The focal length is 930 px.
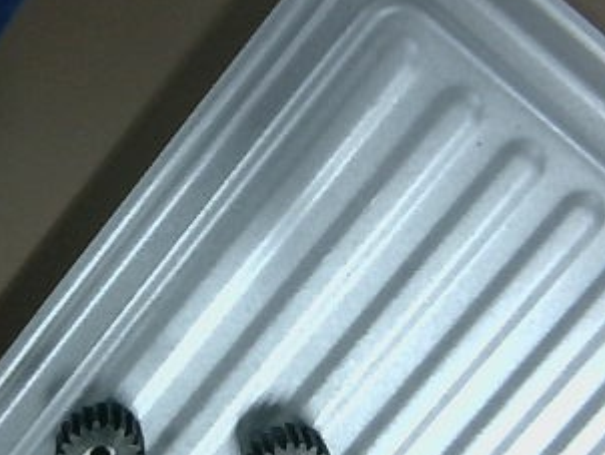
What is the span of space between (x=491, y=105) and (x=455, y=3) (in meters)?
0.026

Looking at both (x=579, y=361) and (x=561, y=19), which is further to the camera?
(x=579, y=361)

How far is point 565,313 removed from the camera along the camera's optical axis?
23.6 cm

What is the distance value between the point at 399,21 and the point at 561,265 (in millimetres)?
72

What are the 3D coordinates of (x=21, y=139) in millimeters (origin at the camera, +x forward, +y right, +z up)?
(219, -67, 21)

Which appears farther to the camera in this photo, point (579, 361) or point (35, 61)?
point (579, 361)

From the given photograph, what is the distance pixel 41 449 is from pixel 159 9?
4.40 inches

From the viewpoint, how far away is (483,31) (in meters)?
0.223

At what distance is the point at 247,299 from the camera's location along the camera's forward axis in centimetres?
22.8

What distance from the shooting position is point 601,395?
0.788 feet

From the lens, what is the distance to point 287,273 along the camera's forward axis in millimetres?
228

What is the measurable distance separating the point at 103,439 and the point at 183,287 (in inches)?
1.61

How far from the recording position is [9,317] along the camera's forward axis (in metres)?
0.225

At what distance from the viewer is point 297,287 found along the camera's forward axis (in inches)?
9.01

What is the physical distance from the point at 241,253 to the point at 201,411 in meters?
0.042

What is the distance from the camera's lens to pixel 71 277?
22.0 cm

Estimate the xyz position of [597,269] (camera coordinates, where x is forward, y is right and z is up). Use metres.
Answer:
(0.235, 0.073, -0.011)

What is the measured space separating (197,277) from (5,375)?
0.053 metres

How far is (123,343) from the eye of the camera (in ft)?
0.744

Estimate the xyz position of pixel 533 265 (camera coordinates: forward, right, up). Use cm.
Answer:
(23.4, 5.7, -1.0)
